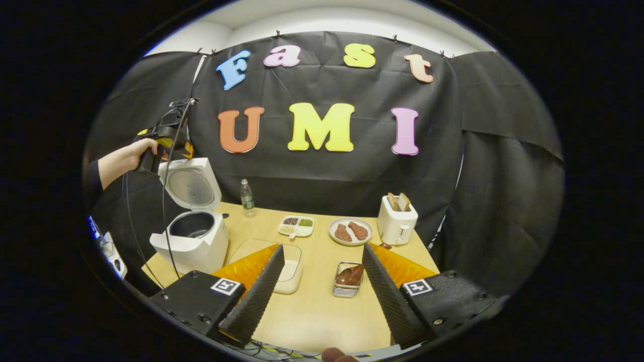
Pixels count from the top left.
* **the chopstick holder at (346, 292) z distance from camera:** 13.6 inches
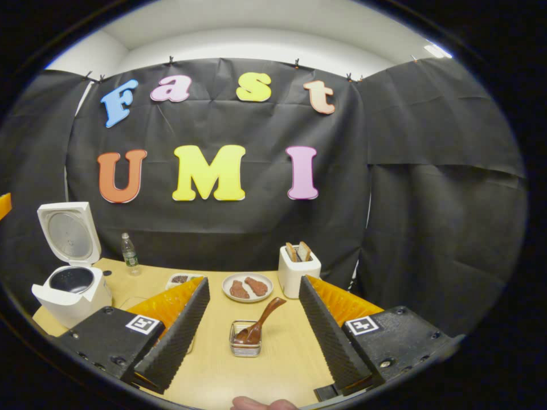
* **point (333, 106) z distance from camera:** 37.6 inches
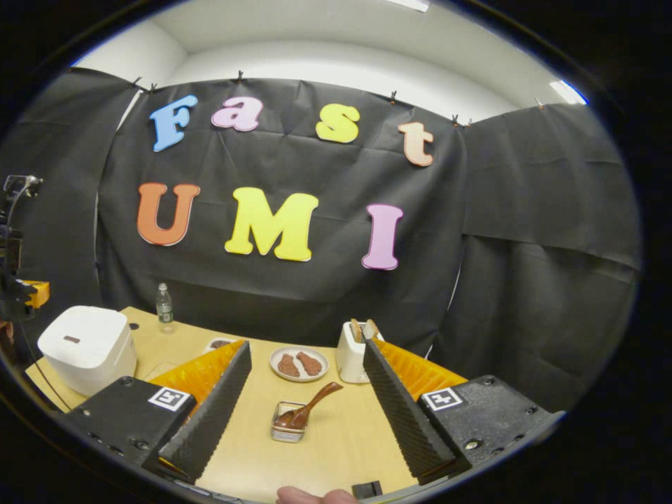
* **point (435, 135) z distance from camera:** 39.8 inches
